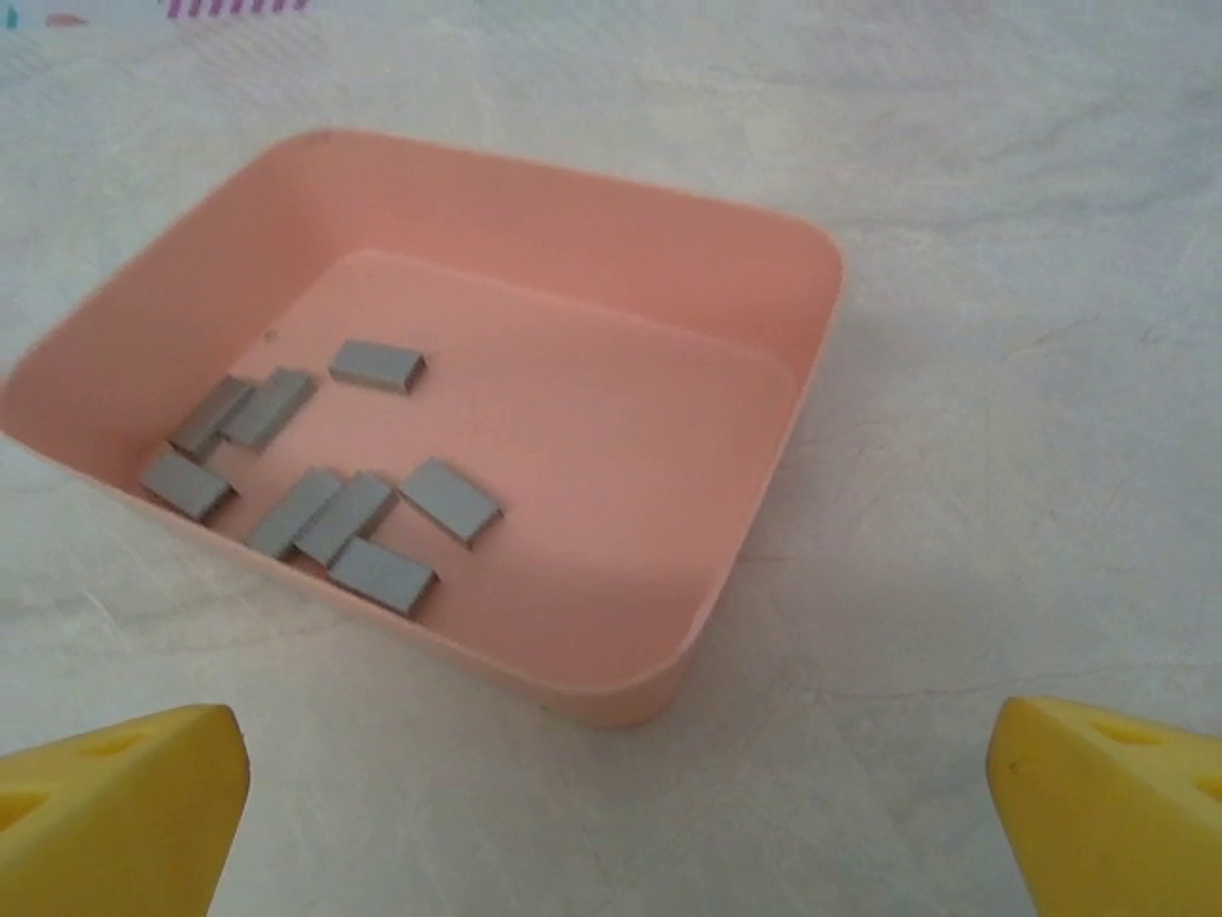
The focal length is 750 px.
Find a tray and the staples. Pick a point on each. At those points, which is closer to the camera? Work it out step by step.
Tray: pixel (573, 220), depth ~ 21.8 cm
Staples: pixel (346, 516), depth ~ 19.7 cm
Compare the depths: 19.7 < 21.8
Answer: staples
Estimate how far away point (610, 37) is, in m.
0.342
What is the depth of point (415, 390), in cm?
22.5
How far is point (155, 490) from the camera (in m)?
0.207
